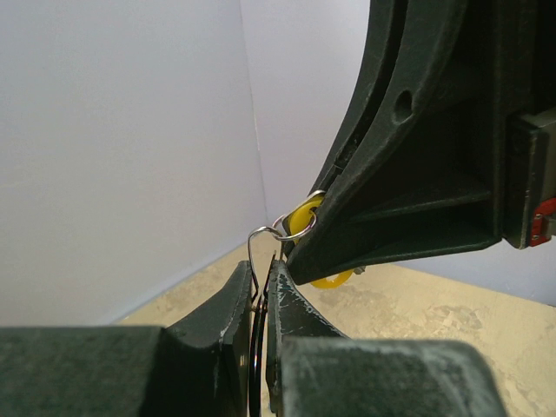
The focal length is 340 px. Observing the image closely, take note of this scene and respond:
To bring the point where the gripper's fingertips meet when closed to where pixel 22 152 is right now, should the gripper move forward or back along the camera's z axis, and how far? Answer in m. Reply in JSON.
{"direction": "forward", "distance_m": 0.354}

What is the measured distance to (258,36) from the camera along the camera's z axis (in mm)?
769

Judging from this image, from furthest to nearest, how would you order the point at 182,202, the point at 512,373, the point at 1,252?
the point at 182,202 → the point at 1,252 → the point at 512,373

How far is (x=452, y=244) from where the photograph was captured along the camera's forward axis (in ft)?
0.418

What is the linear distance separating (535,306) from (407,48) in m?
0.630

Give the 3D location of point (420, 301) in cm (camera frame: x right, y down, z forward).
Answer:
(24.4, 15.8, 59.2)

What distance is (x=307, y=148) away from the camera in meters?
0.792

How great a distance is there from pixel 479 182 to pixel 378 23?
0.202 feet

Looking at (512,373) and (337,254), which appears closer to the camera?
(337,254)

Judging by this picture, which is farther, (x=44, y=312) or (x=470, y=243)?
(x=44, y=312)

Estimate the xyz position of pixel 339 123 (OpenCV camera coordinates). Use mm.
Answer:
(121, -186, 719)

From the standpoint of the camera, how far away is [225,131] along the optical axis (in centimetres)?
79.8

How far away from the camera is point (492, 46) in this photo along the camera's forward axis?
0.082 metres

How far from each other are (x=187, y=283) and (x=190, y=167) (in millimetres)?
251

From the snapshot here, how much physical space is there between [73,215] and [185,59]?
372 mm

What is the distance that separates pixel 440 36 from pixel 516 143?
3.9 cm

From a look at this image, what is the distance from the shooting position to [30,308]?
0.542m

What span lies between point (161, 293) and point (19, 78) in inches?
17.57

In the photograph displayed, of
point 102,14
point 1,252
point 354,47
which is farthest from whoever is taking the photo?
point 354,47

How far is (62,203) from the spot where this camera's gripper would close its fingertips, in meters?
0.542

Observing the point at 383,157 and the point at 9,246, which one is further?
the point at 9,246

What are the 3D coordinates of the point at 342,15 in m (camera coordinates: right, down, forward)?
(0.114, -0.371, 0.634)

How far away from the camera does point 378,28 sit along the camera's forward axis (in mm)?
107

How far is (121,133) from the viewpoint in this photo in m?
0.609

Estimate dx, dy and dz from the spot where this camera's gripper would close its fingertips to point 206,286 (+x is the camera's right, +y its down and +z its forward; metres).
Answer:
(-0.150, 0.130, 0.553)

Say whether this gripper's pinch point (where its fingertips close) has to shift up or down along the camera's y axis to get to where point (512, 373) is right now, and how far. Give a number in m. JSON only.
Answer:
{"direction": "down", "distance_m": 0.190}

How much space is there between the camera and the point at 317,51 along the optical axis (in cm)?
69.2
